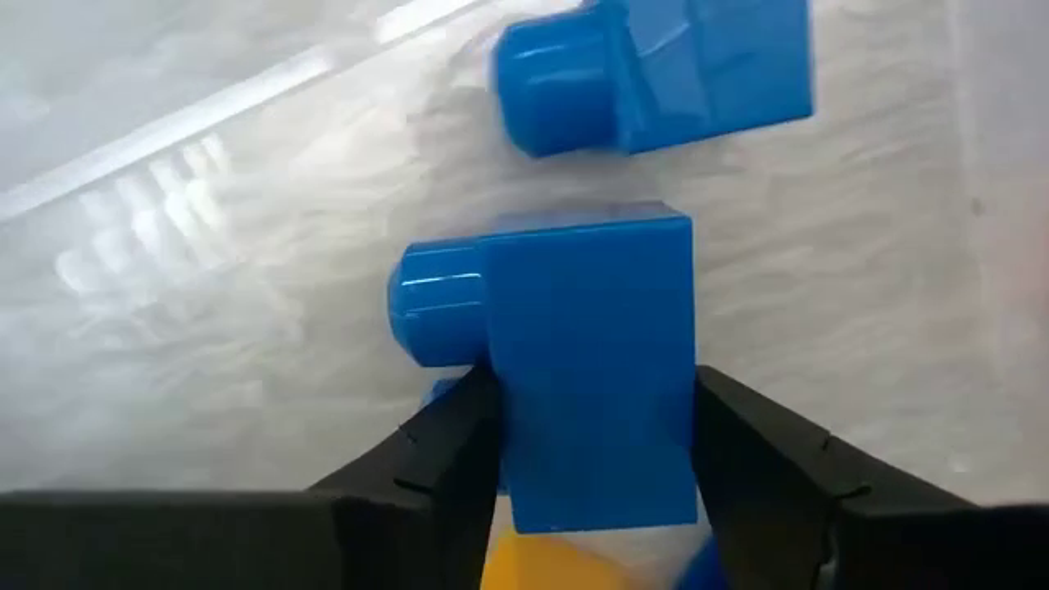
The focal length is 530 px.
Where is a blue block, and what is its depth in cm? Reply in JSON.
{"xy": [635, 76], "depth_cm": 9.7}
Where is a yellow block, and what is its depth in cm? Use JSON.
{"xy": [536, 562], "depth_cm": 16.2}
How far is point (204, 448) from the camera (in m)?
0.144
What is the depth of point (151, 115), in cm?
12.1
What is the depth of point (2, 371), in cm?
13.3
